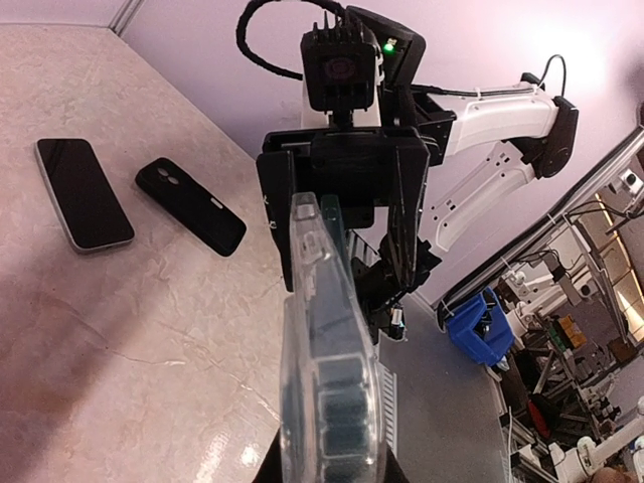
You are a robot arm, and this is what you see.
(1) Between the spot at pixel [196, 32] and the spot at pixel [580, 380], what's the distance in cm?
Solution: 390.6 cm
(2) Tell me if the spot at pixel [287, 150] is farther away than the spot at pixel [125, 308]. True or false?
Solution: false
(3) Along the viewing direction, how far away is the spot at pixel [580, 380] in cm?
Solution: 267.5 cm
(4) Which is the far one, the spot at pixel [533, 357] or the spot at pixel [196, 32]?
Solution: the spot at pixel [533, 357]
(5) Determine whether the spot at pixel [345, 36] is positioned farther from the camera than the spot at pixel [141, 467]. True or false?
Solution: false
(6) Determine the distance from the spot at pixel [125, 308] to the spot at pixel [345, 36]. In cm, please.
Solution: 26.0 cm
